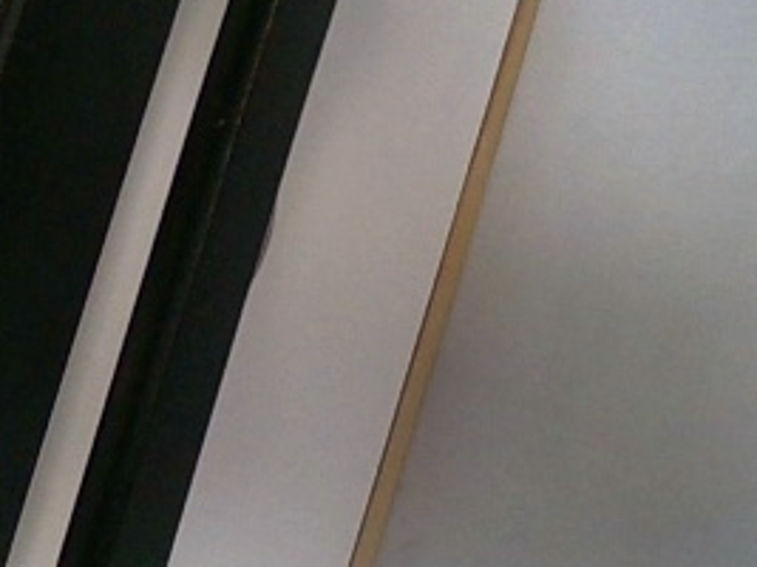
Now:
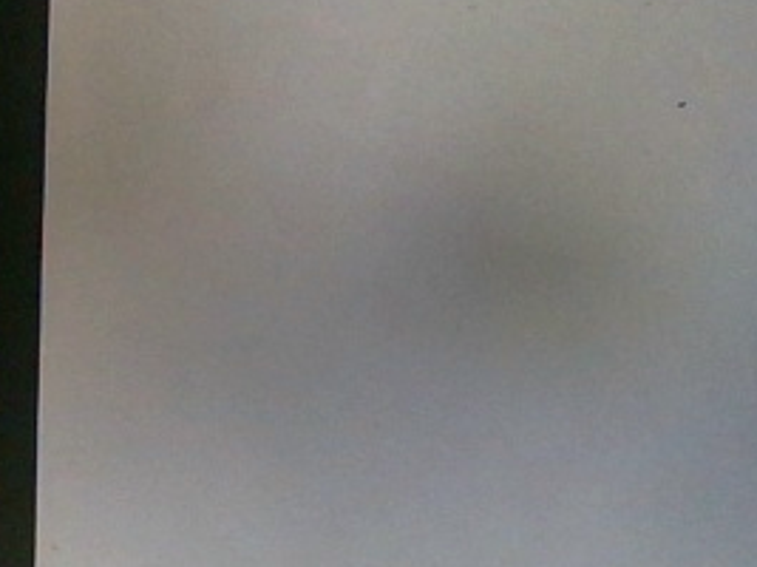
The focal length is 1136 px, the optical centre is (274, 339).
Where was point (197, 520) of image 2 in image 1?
out of view
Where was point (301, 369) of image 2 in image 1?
out of view
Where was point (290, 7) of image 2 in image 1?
out of view
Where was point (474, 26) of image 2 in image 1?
out of view
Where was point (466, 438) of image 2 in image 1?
out of view
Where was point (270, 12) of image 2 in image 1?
out of view
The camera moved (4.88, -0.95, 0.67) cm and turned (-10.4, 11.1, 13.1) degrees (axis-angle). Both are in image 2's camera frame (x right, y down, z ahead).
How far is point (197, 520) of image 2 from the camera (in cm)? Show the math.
Match in image 1: out of view, so can't triangulate
Estimated depth ≈ 27.4 cm
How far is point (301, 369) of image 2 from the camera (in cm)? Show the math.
Match in image 1: out of view, so can't triangulate
Estimated depth ≈ 26.2 cm
